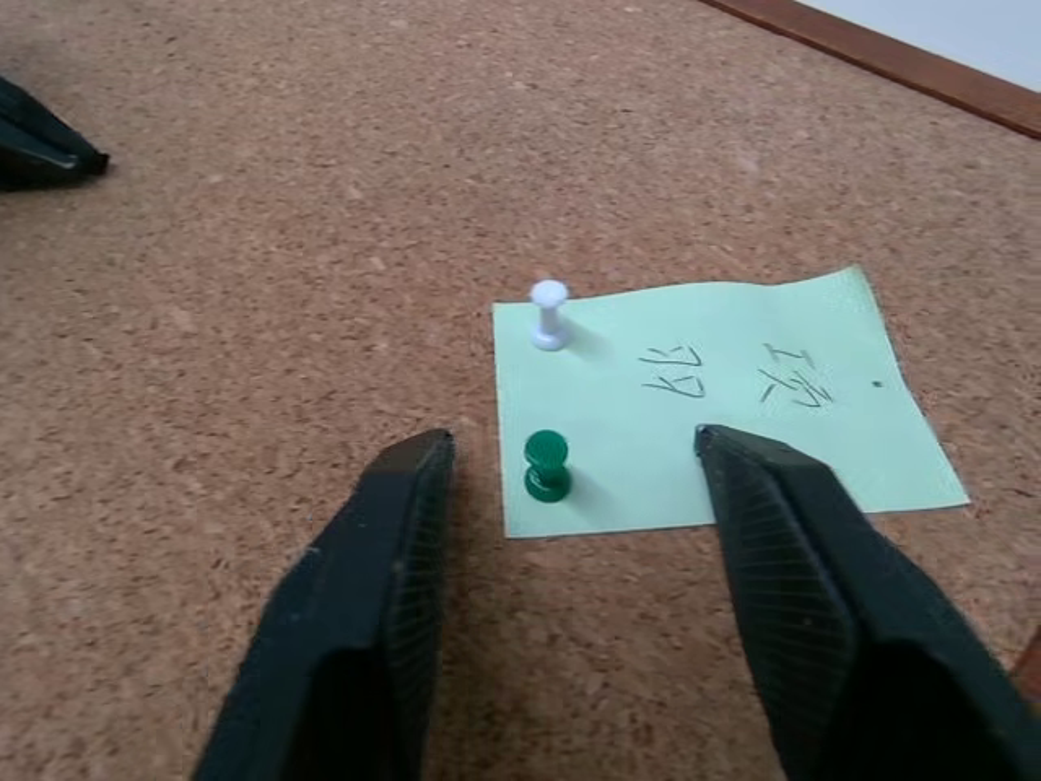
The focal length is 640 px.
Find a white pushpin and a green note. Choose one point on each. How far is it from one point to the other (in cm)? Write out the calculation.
White pushpin: pixel (550, 334), depth ≈ 12.4 cm
Green note: pixel (789, 365), depth ≈ 12.1 cm
Difference in the image plane ≈ 4.5 cm
Depth difference = 12.4 - 12.1 = 0.3 cm
Straight-line distance = sqrt(difference in the image plane^2 + depth difference^2) = sqrt(4.5^2 + 0.3^2) = 4.5 cm
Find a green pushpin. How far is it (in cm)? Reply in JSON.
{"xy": [547, 479], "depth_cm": 10.2}
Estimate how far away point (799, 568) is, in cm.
7.4
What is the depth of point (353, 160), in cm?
16.0
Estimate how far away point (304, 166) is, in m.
0.159
